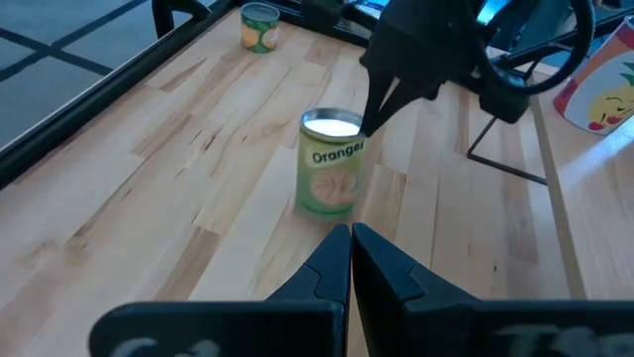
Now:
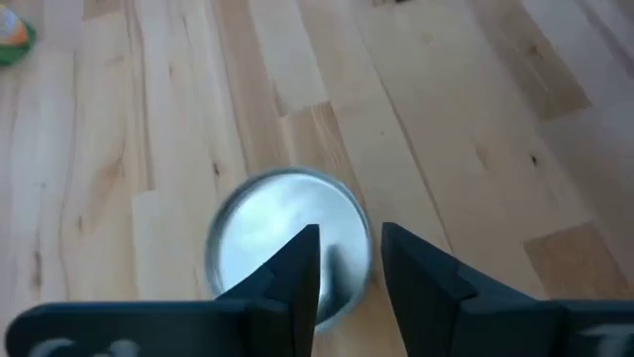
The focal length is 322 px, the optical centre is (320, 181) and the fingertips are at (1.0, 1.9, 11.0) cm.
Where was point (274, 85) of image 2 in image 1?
[382, 149]
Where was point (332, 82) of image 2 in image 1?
[413, 168]
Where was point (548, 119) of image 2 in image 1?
[513, 257]
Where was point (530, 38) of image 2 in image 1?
[525, 218]
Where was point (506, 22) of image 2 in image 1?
[517, 204]
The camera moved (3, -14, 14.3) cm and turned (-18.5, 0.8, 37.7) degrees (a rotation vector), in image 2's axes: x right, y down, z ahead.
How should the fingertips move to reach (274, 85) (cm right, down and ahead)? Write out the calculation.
Same point in image 1: (382, 149)
Lens distortion: small
Without the rotation = (382, 149) rotated by (18.5, -0.8, -37.7) degrees = (312, 10)
Shift in y = 10 − 85 = -75 px
Pixels from centre = 10 − 181 = -171 px
Depth = (focal length × move down − pixels from centre × move ahead) ÷ shift = (322 × (-14) − (-171) × 14.3) ÷ (-75) = (-4508 − (-2445.3)) ÷ (-75) = -2062.7 ÷ (-75) = 27.5 cm
Right of the camera = (x − centre x) × depth ÷ focal length = (274 − 320) × 27.5 ÷ 322 = -3.9 cm
Down from the camera = (y − centre y) × depth ÷ focal length = (85 − 181) × 27.5 ÷ 322 = -8.2 cm
From the fingertips = (right, down, depth) − fingertips = (-3.9, -8.2, 27.5) − (1.0, 1.9, 11.0) = (-4.9, -10.1, 16.5) cm
Would the fingertips close on that exact spot? no
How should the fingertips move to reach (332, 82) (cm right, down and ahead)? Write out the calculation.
Same point in image 1: (413, 168)
Lens distortion: small
Without the rotation = (413, 168) rotated by (18.5, -0.8, -37.7) degrees = (352, 6)
Shift in y = 6 − 82 = -76 px
Pixels from centre = 6 − 181 = -175 px
Depth = (focal length × move down − pixels from centre × move ahead) ÷ shift = (322 × (-14) − (-175) × 14.3) ÷ (-76) = (-4508 − (-2502.5)) ÷ (-76) = -2005.5 ÷ (-76) = 26.4 cm
Right of the camera = (x − centre x) × depth ÷ focal length = (332 − 320) × 26.4 ÷ 322 = 1.0 cm
Down from the camera = (y − centre y) × depth ÷ focal length = (82 − 181) × 26.4 ÷ 322 = -8.1 cm
From the fingertips = (right, down, depth) − fingertips = (1.0, -8.1, 26.4) − (1.0, 1.9, 11.0) = (0.0, -10.0, 15.4) cm
Would the fingertips close on that exact spot? no
